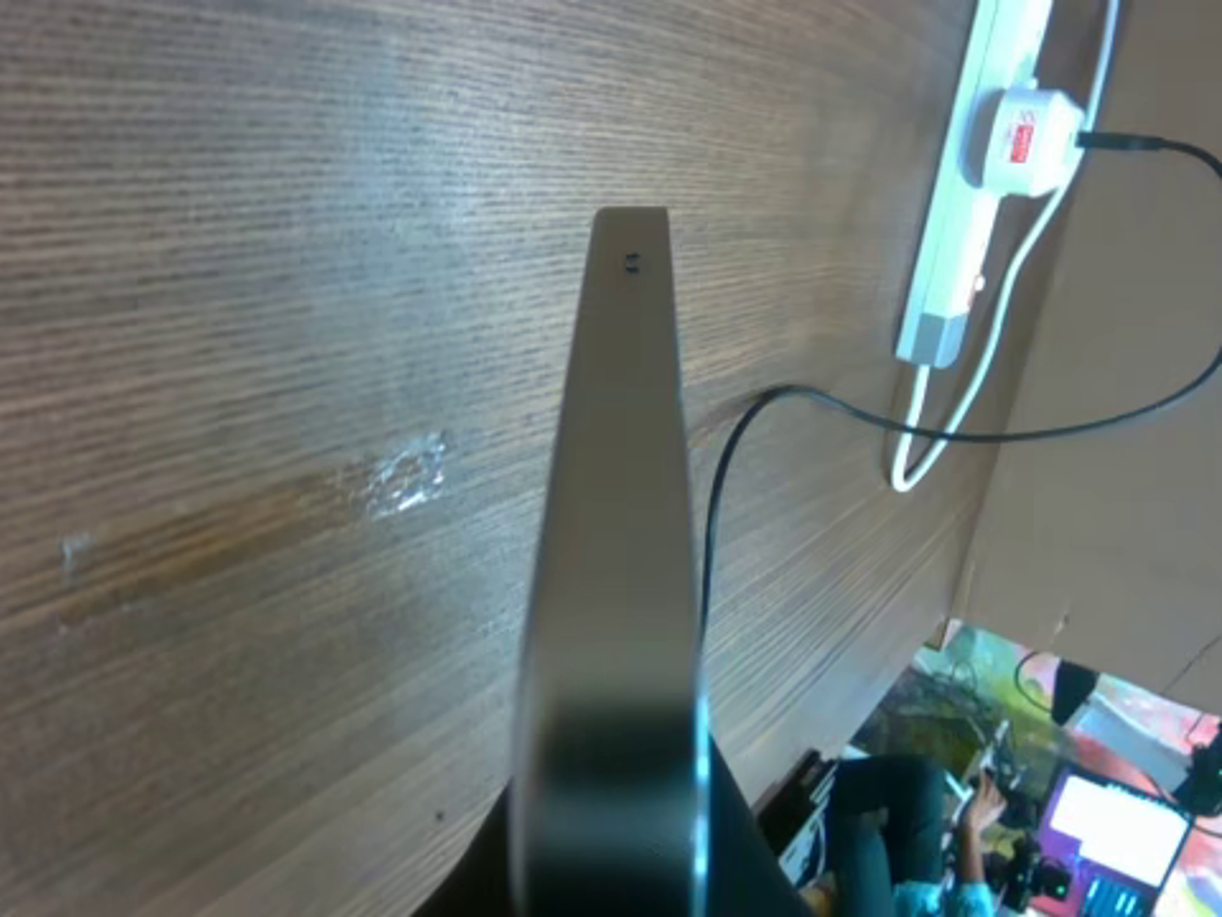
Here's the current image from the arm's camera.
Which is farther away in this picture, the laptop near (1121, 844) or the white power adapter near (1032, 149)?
laptop
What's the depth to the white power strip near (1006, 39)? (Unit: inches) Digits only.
15.6
